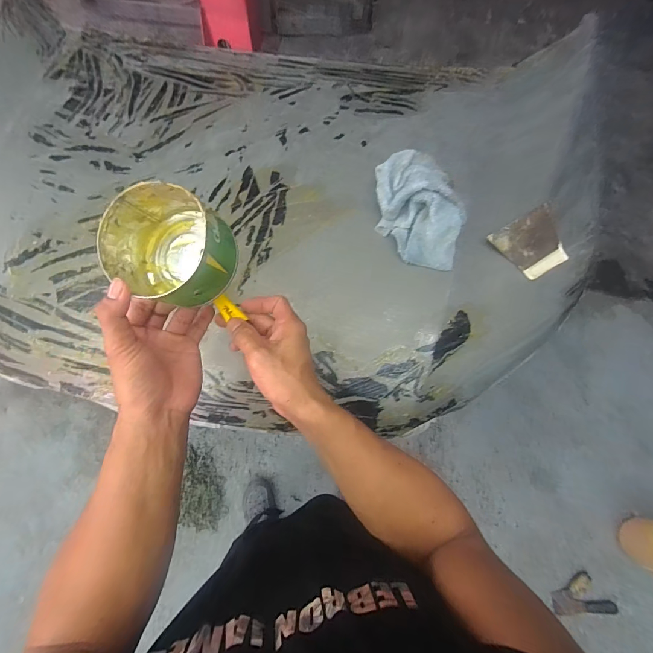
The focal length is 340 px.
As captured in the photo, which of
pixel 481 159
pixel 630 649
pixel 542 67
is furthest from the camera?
pixel 630 649

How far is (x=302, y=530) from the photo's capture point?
42.7 cm

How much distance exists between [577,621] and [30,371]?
174.2cm

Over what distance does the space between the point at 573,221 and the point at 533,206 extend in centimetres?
9.4

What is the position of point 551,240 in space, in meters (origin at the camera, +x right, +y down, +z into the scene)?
(0.394, -0.150, 0.602)

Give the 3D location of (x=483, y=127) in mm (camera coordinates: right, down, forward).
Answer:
(310, -394, 683)

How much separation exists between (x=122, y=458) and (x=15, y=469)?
141.7 centimetres

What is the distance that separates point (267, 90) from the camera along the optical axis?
0.714m

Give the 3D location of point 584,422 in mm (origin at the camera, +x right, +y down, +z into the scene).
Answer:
(1071, 400, 1432)

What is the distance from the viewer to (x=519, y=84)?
0.726 metres

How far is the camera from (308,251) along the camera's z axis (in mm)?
565

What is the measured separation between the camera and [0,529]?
124.0cm

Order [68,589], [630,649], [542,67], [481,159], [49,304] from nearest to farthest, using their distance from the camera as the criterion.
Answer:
[68,589], [49,304], [481,159], [542,67], [630,649]

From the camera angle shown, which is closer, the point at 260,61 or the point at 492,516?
the point at 260,61

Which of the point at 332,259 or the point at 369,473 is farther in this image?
the point at 332,259

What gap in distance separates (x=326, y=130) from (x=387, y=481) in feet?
2.052

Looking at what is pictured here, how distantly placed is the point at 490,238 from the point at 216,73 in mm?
665

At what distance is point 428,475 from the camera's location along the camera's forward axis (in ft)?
1.172

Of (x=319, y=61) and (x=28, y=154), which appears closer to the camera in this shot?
(x=28, y=154)

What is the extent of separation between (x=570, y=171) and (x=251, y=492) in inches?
51.83

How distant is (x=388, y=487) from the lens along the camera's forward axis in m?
0.339

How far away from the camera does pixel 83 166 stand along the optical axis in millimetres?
639

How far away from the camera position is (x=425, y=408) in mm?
524
